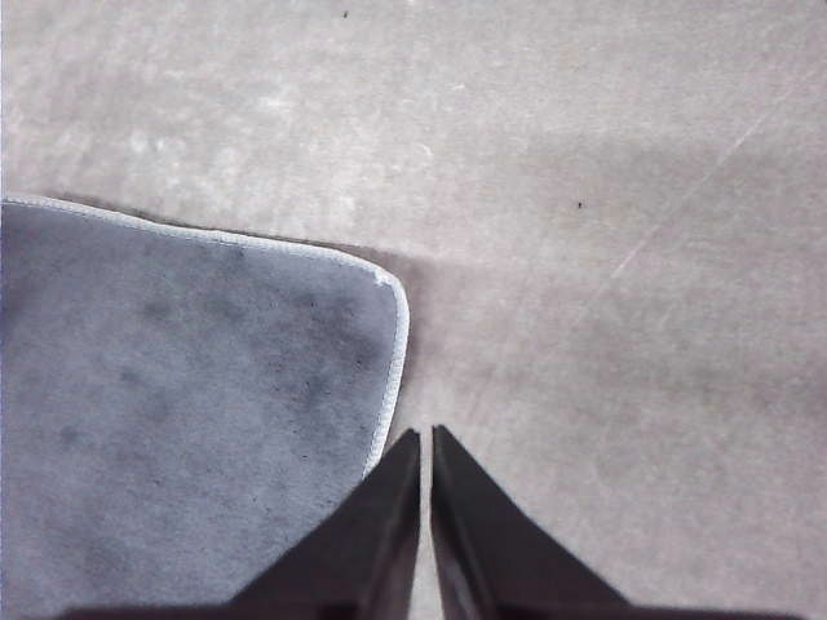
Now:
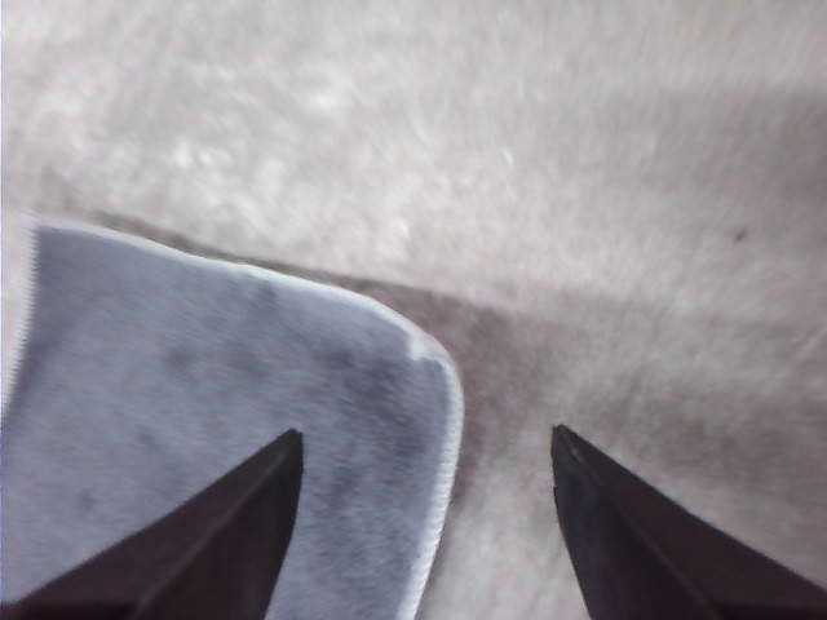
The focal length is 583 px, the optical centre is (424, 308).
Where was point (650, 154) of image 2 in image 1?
[524, 152]
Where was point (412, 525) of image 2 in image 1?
[373, 406]
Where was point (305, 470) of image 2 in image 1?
[283, 383]
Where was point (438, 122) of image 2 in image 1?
[372, 123]
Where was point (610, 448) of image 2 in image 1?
[504, 342]
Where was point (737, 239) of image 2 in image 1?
[578, 207]
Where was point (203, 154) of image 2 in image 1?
[158, 141]
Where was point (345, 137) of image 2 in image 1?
[294, 131]
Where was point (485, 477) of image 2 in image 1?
[421, 371]
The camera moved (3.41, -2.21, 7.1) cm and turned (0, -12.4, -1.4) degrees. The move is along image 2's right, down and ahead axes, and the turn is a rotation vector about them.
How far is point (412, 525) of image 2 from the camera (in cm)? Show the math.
In image 1: (373, 406)
Lens distortion: small
Without the rotation = (373, 406) rotated by (0, 12.4, 1.4) degrees = (497, 407)
Shift in y = 407 - 525 = -118 px
Pixels from centre = 407 - 308 = 99 px
Depth = (focal length × move down - pixels from centre × move ahead) / shift = (583 × (-2.21) - 99 × 7.1) / (-118) = (-1288.43 - 702.9) / (-118) = -1991.33 / (-118) = 16.9 cm
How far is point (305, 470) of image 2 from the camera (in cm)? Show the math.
In image 1: (283, 383)
Lens distortion: small
Without the rotation = (283, 383) rotated by (0, 12.4, 1.4) degrees = (410, 379)
Shift in x = 410 - 305 = 105 px
Pixels from centre = 410 - 424 = -14 px
Depth = (focal length × move right - pixels from centre × move ahead) / shift = (583 × 3.41 - (-14) × 7.1) / 105 = (1988.03 - (-99.4)) / 105 = 2087.43 / 105 = 19.9 cm
